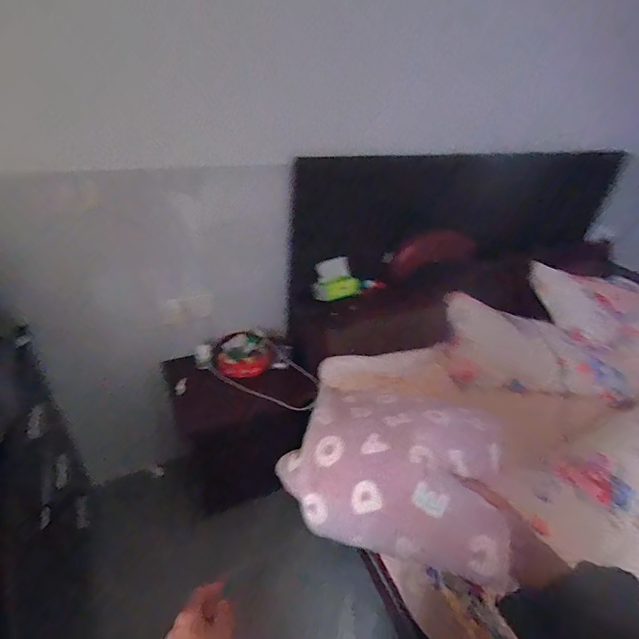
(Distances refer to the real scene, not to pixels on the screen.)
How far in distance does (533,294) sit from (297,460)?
5.235ft

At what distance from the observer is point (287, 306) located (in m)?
1.400

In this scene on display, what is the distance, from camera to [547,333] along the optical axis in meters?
1.615

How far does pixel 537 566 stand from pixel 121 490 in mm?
1295

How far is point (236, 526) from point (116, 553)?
15.15 inches

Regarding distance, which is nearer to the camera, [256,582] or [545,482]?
[545,482]

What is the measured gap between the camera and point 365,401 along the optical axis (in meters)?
0.612

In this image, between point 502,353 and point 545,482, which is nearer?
point 545,482

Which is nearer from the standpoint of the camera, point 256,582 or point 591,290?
point 256,582

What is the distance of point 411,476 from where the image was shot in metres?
0.448

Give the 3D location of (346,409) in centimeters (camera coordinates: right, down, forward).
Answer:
(4.3, 13.9, 58.4)

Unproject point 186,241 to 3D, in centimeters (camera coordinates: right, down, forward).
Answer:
(-45.3, -26.8, 128.3)

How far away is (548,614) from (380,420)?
275 mm

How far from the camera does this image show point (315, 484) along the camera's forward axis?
47.8 centimetres

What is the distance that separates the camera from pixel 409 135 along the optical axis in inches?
49.21

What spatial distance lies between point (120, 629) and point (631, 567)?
1.362m

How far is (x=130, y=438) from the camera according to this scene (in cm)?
132.9

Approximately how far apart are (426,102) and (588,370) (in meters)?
1.229

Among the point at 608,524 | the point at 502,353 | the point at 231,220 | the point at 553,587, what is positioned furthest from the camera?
the point at 502,353

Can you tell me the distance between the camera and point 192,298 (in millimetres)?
1359

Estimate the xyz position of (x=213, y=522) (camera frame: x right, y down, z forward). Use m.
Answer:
(-0.381, 0.733, 1.357)

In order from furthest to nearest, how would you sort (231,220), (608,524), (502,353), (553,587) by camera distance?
(502,353) → (231,220) → (608,524) → (553,587)

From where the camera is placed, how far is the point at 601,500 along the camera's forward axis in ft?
3.185
